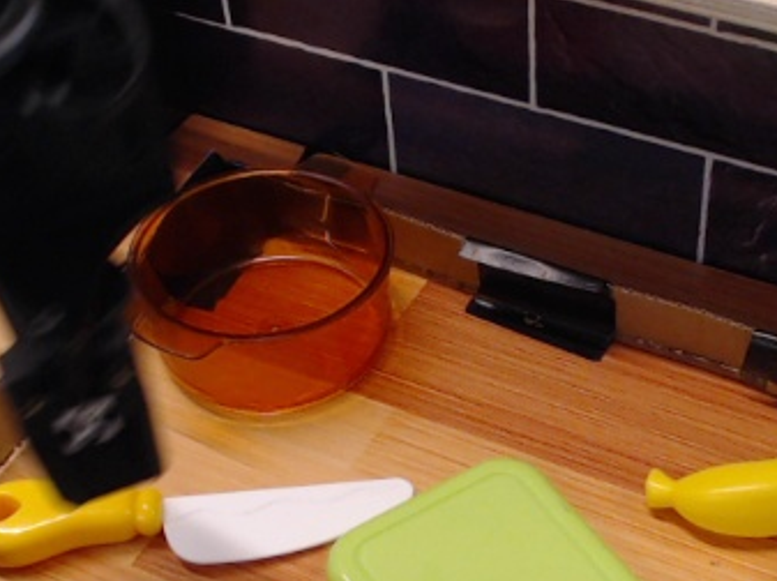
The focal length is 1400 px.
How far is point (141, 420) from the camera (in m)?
0.322
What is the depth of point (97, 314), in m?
0.373
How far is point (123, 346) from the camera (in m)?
0.294
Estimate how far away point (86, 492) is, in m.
0.326
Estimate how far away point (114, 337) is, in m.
0.295
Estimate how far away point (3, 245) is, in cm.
29.5
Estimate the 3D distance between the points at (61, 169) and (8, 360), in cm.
4.1
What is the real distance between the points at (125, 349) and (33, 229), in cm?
3.3
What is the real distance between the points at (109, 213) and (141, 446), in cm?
5.7
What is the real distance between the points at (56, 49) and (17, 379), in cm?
6.7
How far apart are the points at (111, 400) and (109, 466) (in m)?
0.031
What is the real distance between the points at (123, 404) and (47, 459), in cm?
2.3
